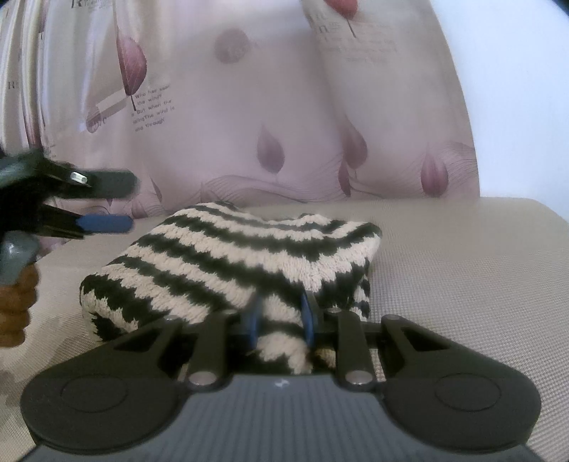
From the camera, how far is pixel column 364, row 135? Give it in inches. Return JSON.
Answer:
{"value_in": 15.7}
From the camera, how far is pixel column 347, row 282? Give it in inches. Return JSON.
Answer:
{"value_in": 6.0}
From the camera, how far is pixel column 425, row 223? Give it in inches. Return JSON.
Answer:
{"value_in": 12.8}
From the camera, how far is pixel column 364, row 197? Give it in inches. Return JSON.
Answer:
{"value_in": 18.1}
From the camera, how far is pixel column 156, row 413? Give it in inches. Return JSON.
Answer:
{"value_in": 1.6}
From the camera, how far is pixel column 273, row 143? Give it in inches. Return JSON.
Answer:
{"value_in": 19.1}
